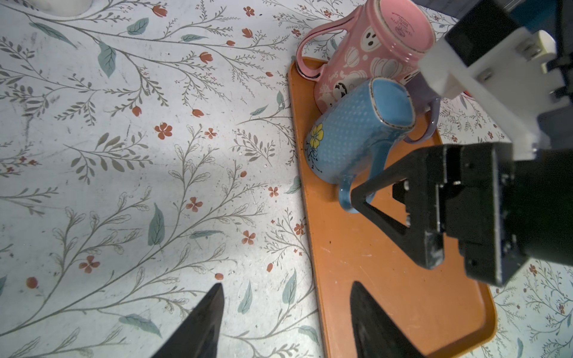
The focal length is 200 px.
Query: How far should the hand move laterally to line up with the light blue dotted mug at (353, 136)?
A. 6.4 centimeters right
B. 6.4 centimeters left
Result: A
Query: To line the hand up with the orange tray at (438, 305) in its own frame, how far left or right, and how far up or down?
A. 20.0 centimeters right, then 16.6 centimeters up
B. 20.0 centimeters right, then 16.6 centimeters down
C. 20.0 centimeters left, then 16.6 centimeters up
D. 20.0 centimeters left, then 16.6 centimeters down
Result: B
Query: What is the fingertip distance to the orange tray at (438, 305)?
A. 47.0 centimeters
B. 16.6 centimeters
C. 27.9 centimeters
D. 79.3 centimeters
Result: C
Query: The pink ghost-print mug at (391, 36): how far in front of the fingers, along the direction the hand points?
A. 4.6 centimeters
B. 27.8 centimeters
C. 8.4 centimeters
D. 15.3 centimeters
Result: D
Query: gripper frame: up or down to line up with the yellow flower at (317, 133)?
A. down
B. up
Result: B
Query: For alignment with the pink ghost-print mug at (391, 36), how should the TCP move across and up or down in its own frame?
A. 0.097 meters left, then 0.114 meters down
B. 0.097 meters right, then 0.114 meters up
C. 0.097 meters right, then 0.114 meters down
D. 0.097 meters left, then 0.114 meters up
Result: B
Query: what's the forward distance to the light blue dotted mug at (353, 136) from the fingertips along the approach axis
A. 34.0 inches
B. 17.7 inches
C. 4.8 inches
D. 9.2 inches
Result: C
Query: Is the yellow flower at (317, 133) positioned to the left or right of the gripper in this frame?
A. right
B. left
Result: A
